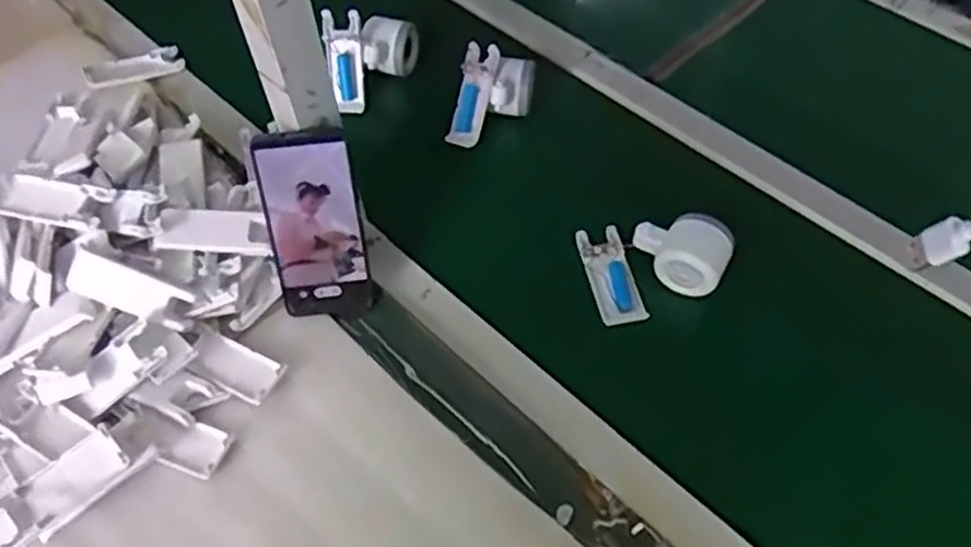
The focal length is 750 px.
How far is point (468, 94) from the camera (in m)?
0.783
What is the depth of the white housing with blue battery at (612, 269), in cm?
69.2
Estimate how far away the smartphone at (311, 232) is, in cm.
63.2
